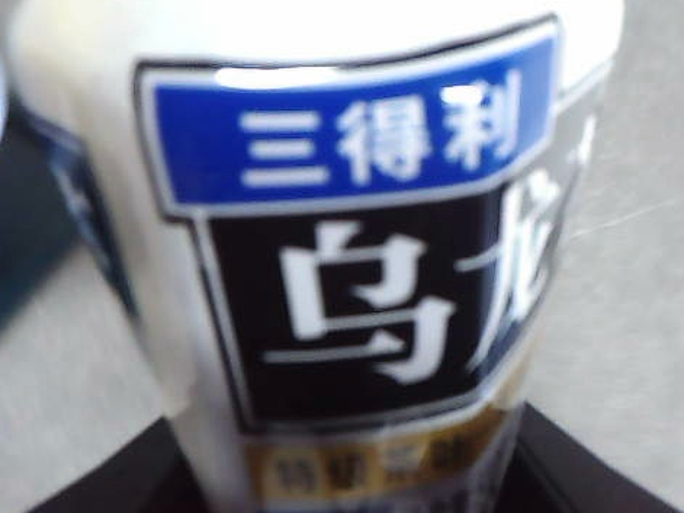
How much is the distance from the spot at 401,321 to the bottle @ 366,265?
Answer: 0.8 cm
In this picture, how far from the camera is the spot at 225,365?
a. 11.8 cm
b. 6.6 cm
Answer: b. 6.6 cm
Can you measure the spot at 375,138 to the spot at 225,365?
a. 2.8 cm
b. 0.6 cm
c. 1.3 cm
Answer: a. 2.8 cm
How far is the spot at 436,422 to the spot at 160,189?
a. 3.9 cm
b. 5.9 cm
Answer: a. 3.9 cm
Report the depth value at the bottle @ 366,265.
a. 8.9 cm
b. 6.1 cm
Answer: b. 6.1 cm
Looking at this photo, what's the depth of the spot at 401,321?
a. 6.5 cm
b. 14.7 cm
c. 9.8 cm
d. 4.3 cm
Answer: a. 6.5 cm
